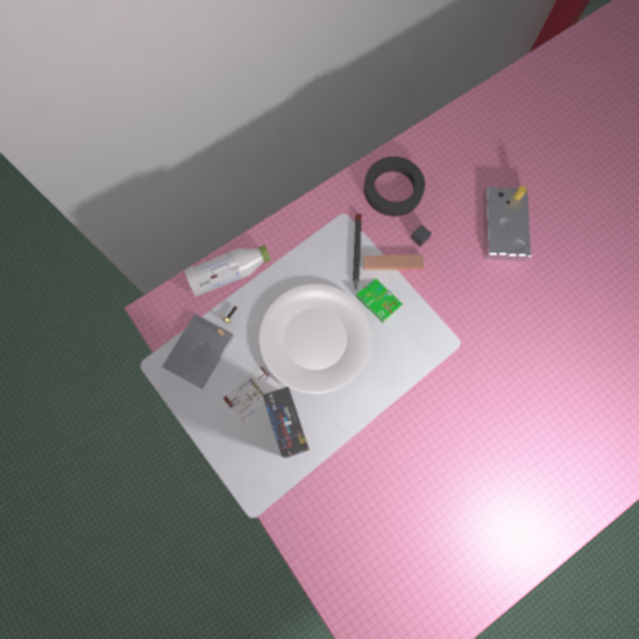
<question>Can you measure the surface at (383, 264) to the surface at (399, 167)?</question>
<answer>19.7 cm.</answer>
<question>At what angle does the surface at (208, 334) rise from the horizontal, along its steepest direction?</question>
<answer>0 degrees.</answer>
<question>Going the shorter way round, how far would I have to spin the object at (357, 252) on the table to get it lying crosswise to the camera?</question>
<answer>87 degrees.</answer>
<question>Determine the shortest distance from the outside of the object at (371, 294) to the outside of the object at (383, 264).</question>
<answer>1.5 cm.</answer>
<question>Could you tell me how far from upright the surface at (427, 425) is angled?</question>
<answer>90 degrees.</answer>
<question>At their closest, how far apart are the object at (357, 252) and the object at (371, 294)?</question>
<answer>0.8 cm.</answer>
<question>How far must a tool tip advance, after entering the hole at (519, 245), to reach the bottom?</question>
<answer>0.4 cm.</answer>
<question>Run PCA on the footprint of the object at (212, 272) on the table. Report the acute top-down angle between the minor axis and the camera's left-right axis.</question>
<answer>65 degrees.</answer>
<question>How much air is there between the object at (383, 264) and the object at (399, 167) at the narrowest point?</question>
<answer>8.3 cm.</answer>
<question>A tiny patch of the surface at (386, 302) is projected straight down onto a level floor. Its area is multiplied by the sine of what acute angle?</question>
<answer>69 degrees.</answer>
